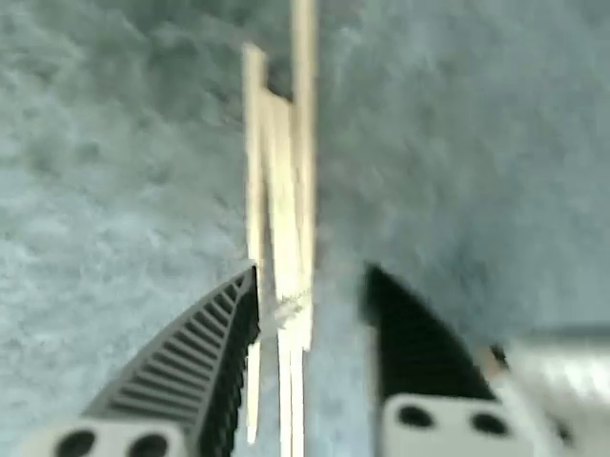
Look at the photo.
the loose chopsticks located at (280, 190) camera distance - 16.5 centimetres
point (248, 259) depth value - 17.8 centimetres
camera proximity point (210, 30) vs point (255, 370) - point (210, 30)
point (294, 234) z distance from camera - 17.4 centimetres
